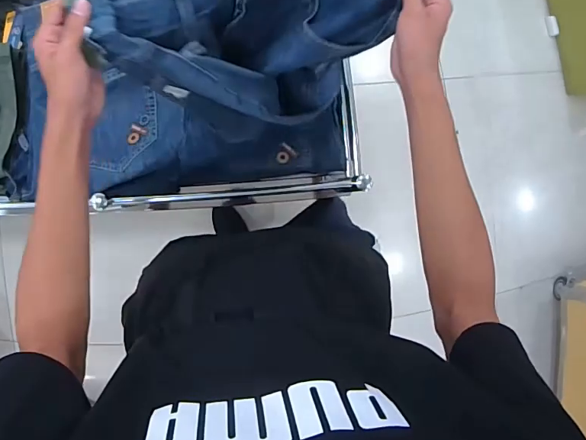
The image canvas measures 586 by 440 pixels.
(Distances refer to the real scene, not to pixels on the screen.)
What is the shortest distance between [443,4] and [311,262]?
0.34m

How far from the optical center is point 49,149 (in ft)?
1.27

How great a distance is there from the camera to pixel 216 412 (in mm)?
319

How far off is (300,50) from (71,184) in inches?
10.92

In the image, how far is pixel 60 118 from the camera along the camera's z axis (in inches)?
14.97

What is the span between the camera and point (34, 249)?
1.279ft

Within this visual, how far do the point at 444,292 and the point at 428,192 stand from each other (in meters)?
0.10

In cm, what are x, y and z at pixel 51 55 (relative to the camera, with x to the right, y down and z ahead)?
(-21.7, -14.3, 36.1)

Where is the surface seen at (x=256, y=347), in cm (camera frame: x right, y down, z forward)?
(-3.0, 11.3, 40.1)

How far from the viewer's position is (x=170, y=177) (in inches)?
26.24

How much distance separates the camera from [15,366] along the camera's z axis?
33.8 centimetres

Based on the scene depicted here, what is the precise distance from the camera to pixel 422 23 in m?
0.43

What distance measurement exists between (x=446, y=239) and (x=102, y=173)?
0.48 meters

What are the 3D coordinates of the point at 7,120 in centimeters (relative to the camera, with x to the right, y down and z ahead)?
(-44.8, -14.3, 62.6)

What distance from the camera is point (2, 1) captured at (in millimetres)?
646

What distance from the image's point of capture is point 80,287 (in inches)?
16.45

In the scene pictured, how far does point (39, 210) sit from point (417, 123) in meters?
0.38
